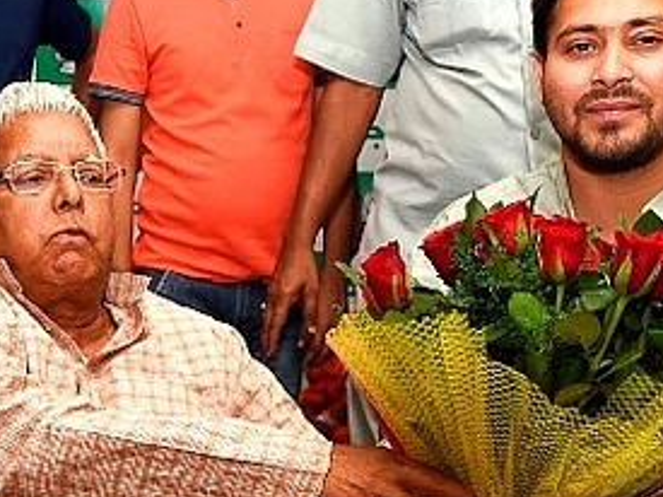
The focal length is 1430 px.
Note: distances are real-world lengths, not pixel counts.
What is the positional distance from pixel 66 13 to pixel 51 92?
121 cm

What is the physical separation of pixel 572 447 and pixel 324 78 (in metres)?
1.69

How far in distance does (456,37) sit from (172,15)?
2.01 feet

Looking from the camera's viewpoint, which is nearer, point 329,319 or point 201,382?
point 201,382

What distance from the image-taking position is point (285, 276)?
2700mm

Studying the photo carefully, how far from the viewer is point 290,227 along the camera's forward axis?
2.69 m

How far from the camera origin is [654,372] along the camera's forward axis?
124 centimetres

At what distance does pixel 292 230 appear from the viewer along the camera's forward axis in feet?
8.78

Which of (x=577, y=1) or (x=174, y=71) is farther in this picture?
(x=174, y=71)

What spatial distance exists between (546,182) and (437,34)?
69 centimetres

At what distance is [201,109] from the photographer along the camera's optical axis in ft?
9.36

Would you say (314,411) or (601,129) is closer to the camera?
(601,129)

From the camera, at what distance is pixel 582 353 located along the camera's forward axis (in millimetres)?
1236

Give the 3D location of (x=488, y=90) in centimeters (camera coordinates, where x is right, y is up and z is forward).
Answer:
(28, 29, 257)

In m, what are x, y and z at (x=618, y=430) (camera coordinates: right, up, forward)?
(0.24, -0.15, 1.20)

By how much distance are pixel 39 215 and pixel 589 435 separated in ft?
3.00

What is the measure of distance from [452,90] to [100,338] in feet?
3.16

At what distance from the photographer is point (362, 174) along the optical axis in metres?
4.28

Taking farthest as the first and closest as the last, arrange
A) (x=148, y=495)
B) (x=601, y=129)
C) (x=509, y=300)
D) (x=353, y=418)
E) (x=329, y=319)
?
1. (x=329, y=319)
2. (x=353, y=418)
3. (x=601, y=129)
4. (x=148, y=495)
5. (x=509, y=300)

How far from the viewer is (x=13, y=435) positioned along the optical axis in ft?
5.01

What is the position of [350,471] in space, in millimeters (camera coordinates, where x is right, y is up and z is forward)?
(20, -232, 1484)

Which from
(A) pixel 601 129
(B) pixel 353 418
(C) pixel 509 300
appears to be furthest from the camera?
(B) pixel 353 418

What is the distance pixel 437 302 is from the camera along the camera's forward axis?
1.29 meters
